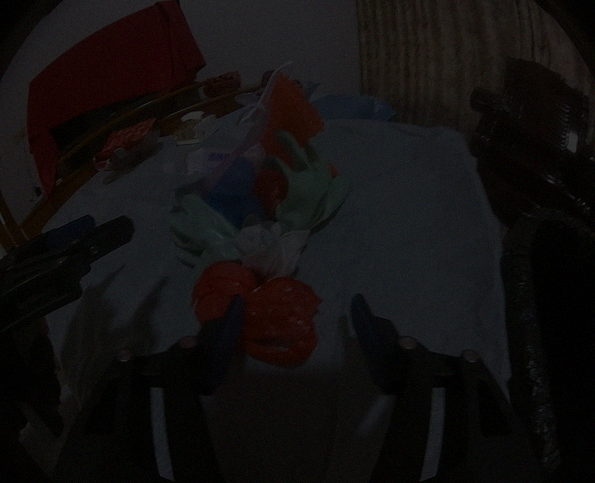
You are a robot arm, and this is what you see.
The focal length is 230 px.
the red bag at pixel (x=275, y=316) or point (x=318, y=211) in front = the red bag at pixel (x=275, y=316)
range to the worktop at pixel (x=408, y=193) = 23.1 centimetres
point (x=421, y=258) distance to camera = 16.6 centimetres
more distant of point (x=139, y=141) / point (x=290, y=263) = point (x=139, y=141)
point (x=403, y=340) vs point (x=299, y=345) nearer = point (x=403, y=340)
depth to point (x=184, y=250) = 19.6 centimetres
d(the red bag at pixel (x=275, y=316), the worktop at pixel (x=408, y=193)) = 20.4 centimetres
